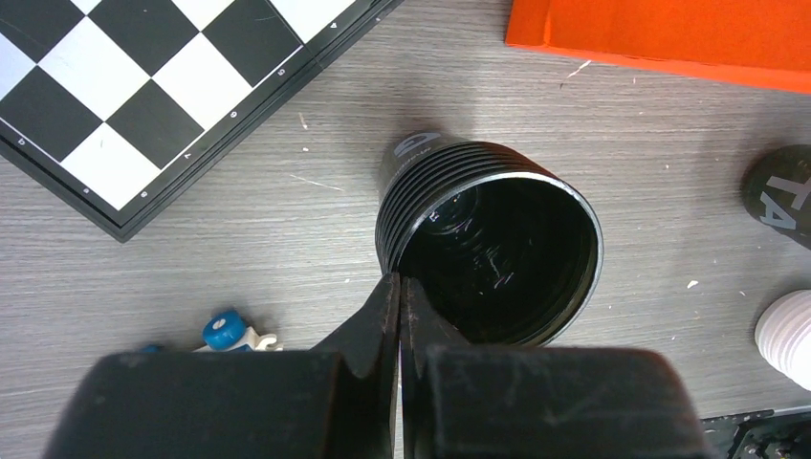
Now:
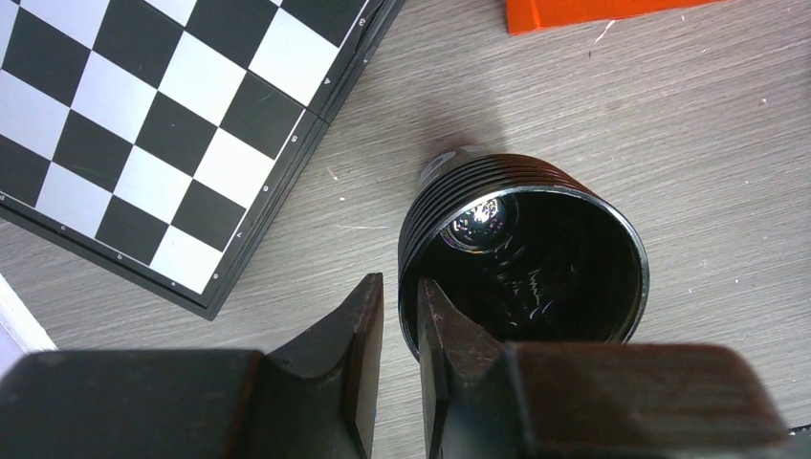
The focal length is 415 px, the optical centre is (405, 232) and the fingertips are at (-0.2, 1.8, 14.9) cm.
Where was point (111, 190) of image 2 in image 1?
[36, 60]
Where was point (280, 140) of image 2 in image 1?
[266, 68]
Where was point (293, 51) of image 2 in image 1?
out of view
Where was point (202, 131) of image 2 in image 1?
[179, 29]
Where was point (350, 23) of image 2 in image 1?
out of view
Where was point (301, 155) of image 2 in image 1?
[283, 92]
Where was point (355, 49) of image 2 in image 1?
[370, 4]
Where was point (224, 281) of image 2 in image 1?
[152, 202]
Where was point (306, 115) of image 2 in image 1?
[301, 52]
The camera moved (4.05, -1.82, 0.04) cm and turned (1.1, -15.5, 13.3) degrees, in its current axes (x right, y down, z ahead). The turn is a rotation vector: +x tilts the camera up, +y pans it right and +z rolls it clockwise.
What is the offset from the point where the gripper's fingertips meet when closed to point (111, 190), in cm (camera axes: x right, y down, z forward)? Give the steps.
Match in image 1: (36, 60)
Lens distortion: small
With the camera's turn undone = (36, 60) rotated by (-1.1, 15.5, -13.3) degrees = (180, 160)
Shift in x = 180 - 111 = 69 px
Pixels from centre = 180 - 405 = -225 px
Depth = (focal length · move right - pixels from centre · move ahead) / shift = (415 · 4.05 - (-225) · 0.04) / 69 = (1680.75 - (-9)) / 69 = 1689.75 / 69 = 24.5 cm
Right of the camera ≈ -17.6 cm
Down from the camera ≈ -2.5 cm
From the fingertips = (right, down, depth) - fingertips = (-17.6, -2.5, 24.5) - (-0.2, 1.8, 14.9) = (-17.4, -4.3, 9.6) cm
If I closed now, would that point be between the fingertips? no
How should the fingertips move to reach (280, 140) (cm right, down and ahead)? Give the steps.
Match in image 1: (266, 68)
Lens distortion: small
With the camera's turn undone = (266, 68) rotated by (-1.1, 15.5, -13.3) degrees = (352, 108)
Shift in x = 352 - 280 = 72 px
Pixels from centre = 352 - 405 = -53 px
Depth = (focal length · move right - pixels from centre · move ahead) / shift = (415 · 4.05 - (-53) · 0.04) / 72 = (1680.75 - (-2.12)) / 72 = 1682.87 / 72 = 23.4 cm
Right of the camera = (x - centre x) · depth / focal length = (280 - 405) · 23.4 / 415 = -7.0 cm
Down from the camera = (y - centre y) · depth / focal length = (140 - 232) · 23.4 / 415 = -5.2 cm
From the fingertips = (right, down, depth) - fingertips = (-7.0, -5.2, 23.4) - (-0.2, 1.8, 14.9) = (-6.8, -7.0, 8.5) cm
If I closed now, would that point be between the fingertips? no
